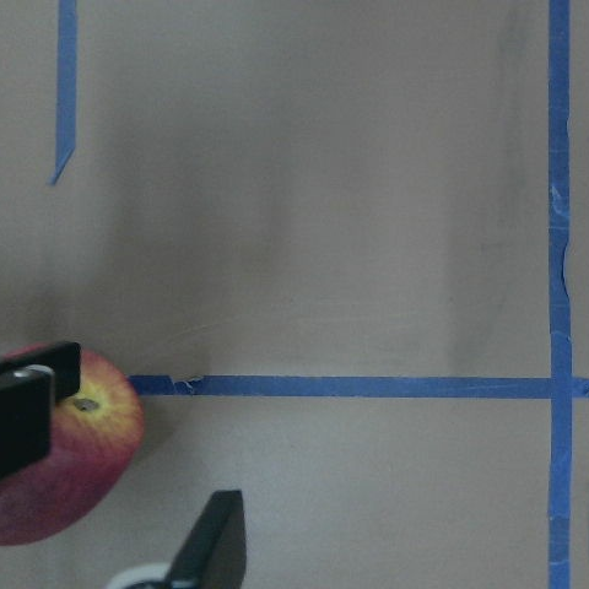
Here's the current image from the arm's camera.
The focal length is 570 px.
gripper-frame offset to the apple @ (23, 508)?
left 5.2 in, down 0.8 in and forward 1.4 in
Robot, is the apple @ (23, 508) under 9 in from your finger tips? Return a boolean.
true
